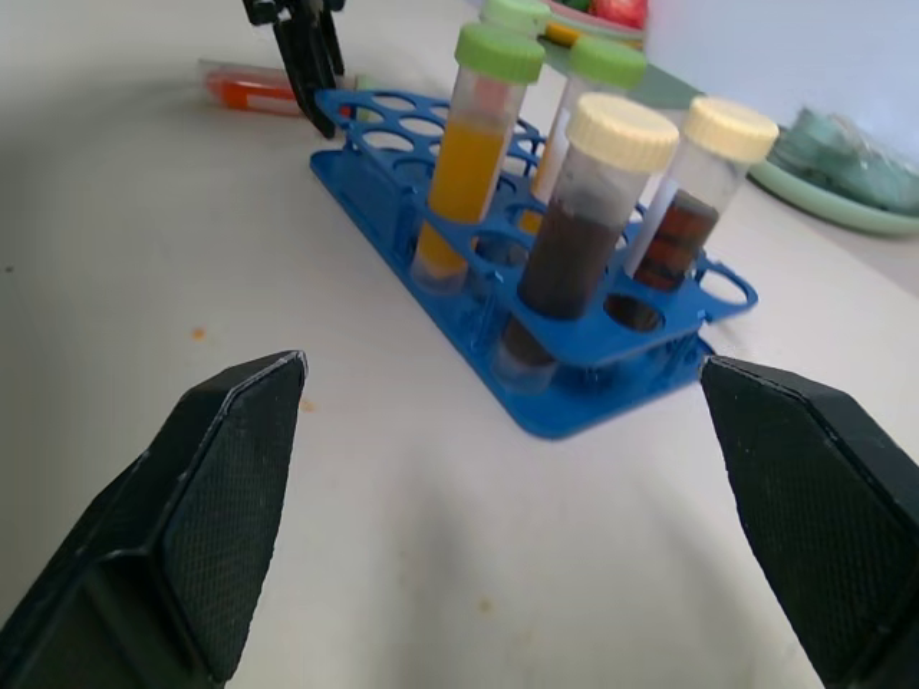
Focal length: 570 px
does moving the blue rack at 575,388 to the red tube mean bringing it closer to the camera or farther from the camera?
=> farther
Would a person carrying the blue rack at 575,388 over to the red tube have to move it toward the right or the left side of the photo?
=> left
Is the red tube narrow enough to fit between gripper fingers that open to 20 millimeters? Answer yes or no.
=> no
The blue rack at 575,388 stays where it is. Does the red tube need to move up or down in the image to get there?
=> down
